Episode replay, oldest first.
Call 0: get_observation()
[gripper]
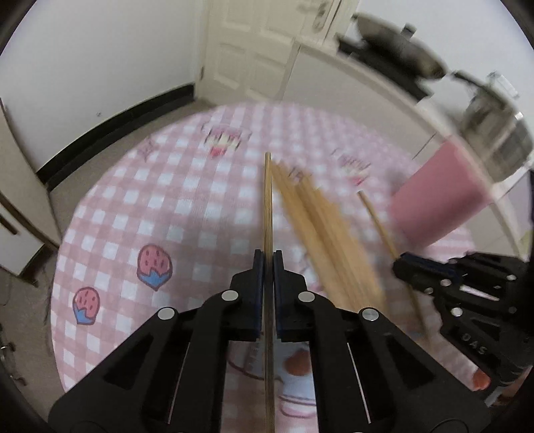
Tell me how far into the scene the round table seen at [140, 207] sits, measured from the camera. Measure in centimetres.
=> Roughly 13.9 centimetres.
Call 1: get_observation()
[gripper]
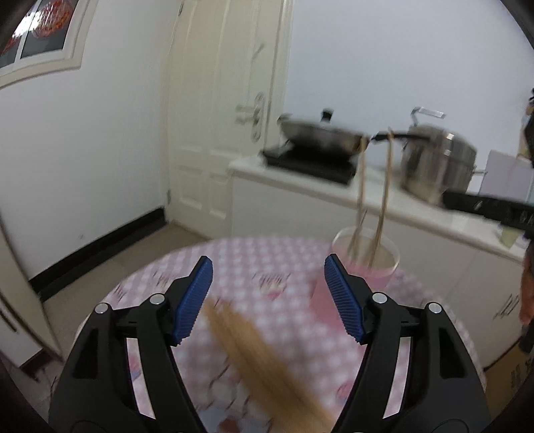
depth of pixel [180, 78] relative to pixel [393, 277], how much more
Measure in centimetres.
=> Roughly 80.7 centimetres.
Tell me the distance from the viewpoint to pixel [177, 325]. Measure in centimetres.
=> Roughly 6.4 centimetres.
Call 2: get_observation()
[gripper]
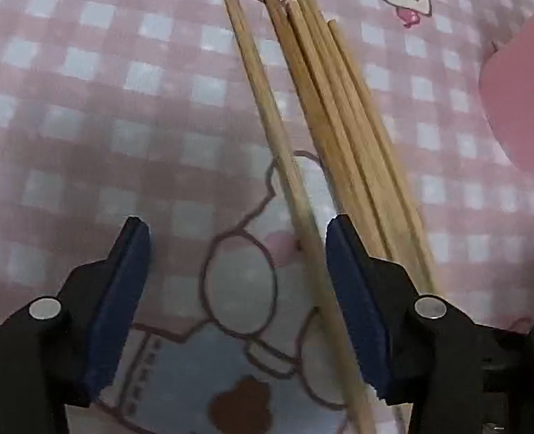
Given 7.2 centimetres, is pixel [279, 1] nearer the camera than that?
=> No.
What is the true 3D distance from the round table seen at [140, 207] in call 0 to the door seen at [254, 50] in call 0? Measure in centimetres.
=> Roughly 118.6 centimetres.
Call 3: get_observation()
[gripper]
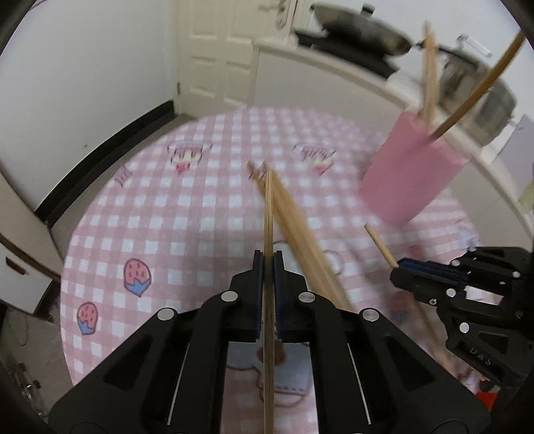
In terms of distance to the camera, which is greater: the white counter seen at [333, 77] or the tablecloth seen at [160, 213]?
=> The white counter.
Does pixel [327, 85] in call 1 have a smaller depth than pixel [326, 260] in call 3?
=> No.
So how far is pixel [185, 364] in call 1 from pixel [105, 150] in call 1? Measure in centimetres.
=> Roughly 139.4 centimetres.
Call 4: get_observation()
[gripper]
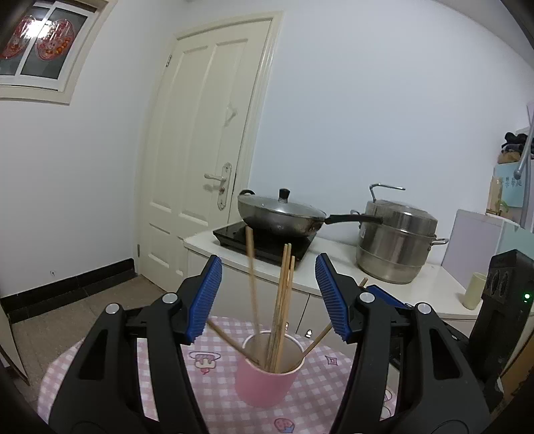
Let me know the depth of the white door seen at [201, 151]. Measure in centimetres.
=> Roughly 111.5 centimetres.
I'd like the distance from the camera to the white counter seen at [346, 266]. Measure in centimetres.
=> Roughly 63.1 centimetres.
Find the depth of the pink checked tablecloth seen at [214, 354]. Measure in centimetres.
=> Roughly 27.8 centimetres.
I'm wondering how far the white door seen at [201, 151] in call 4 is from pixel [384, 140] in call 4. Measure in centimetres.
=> Roughly 96.7 centimetres.
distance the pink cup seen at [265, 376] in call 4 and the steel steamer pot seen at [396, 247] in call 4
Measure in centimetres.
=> Roughly 51.4 centimetres.
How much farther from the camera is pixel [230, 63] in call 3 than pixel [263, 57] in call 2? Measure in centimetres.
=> 80.2 centimetres.
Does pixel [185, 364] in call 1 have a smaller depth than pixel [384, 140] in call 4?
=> Yes.
